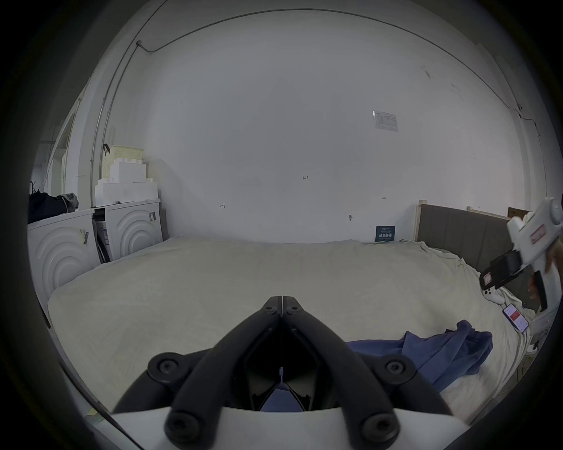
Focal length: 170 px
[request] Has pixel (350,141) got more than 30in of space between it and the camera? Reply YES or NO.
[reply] YES.
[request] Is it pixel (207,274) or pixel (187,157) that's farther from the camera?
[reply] Pixel (187,157).
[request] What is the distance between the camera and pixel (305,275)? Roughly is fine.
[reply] Approx. 26in.
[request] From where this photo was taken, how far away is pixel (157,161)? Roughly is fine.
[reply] Approx. 49in.
